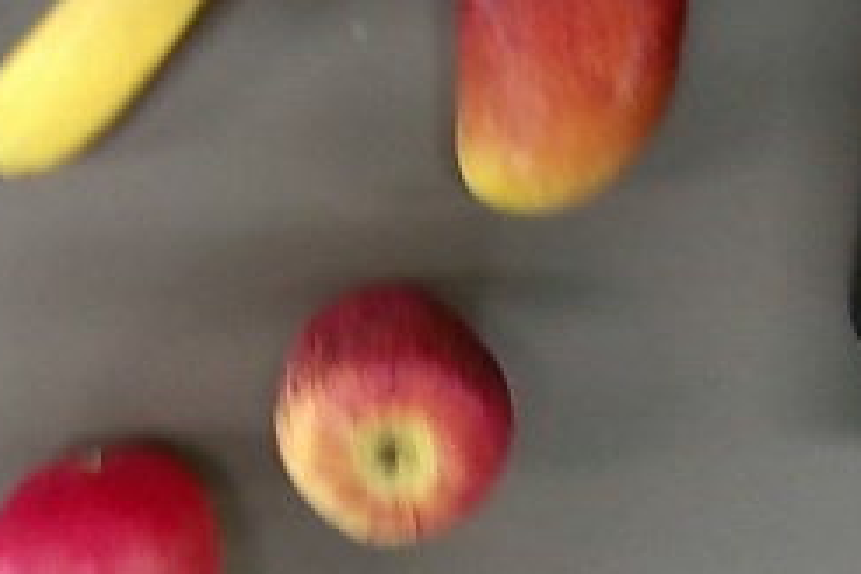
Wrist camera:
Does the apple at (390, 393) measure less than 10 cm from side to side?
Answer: Yes.
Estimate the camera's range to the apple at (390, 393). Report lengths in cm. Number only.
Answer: 38.4
